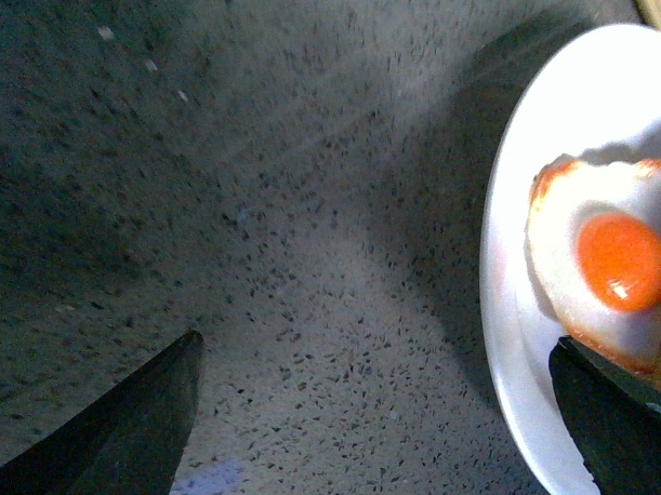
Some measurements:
How far is the spot at 463,53 from where the picture was taken in cm?
The depth is 16.7 cm.

Does the egg @ 618,263 lie beyond 33 cm of the camera?
No.

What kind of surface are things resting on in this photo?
They are on a dark, speckled surface that looks like a countertop.

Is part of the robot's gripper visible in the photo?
Yes, it is.

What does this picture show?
A white plate holding what looks like a fried egg with an orange yolk sits at the right, with two black gripper fingers at the bottom of the view.

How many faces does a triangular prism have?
Five faces

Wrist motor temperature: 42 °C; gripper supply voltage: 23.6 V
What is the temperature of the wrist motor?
42 °C

